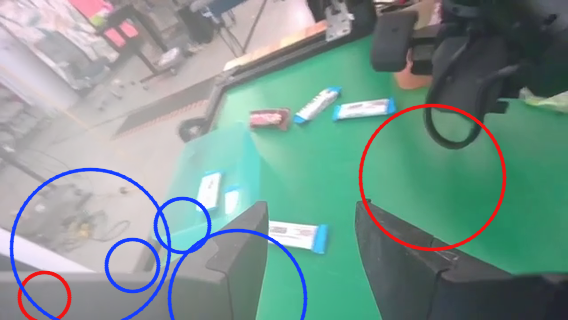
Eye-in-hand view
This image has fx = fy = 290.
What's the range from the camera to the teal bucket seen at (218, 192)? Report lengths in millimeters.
449
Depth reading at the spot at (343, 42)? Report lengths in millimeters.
603
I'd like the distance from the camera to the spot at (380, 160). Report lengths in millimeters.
365
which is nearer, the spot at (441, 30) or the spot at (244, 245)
spot at (244, 245)
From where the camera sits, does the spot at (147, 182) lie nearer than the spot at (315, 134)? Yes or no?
No.
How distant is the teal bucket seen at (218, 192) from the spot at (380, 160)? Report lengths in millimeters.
246
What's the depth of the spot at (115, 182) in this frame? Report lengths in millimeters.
2687
